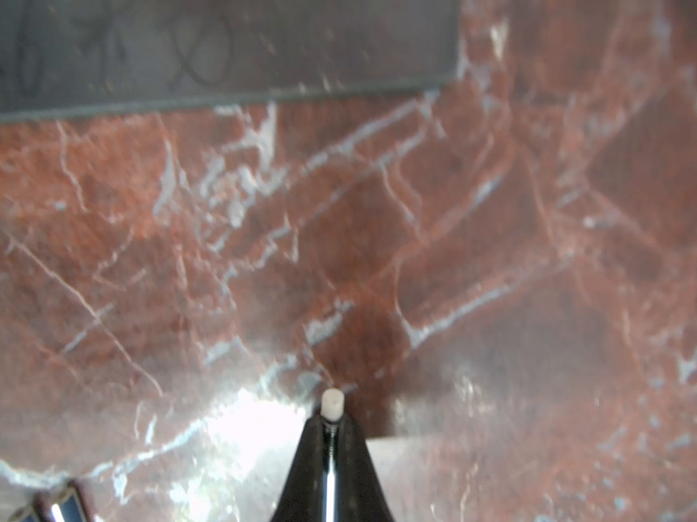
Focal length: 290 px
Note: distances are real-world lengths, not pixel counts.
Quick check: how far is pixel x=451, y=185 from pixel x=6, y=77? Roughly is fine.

124 mm

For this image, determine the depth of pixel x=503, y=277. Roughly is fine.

86 mm

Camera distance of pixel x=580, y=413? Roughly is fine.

94 mm

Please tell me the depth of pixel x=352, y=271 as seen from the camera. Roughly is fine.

87 mm

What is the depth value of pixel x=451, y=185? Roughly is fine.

81 mm

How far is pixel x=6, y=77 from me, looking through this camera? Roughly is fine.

74 mm

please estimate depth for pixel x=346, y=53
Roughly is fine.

73 mm

